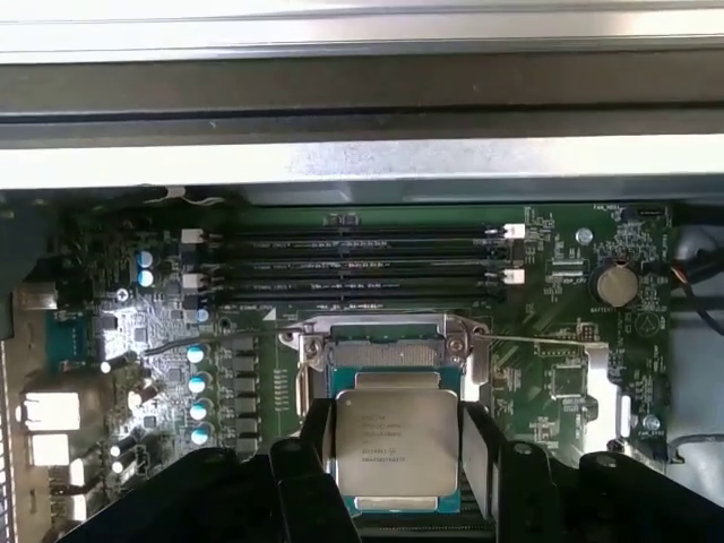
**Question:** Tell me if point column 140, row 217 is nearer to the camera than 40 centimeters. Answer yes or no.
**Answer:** yes

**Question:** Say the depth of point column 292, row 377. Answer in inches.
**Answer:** Approximately 8.8 inches.

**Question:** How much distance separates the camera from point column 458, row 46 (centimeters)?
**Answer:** Approximately 23.1 centimeters.

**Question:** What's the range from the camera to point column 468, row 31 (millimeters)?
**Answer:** Approximately 229 millimeters.

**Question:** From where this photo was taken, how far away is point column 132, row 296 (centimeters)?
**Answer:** Close to 22.1 centimeters.

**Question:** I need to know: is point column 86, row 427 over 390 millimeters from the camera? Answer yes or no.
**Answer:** no

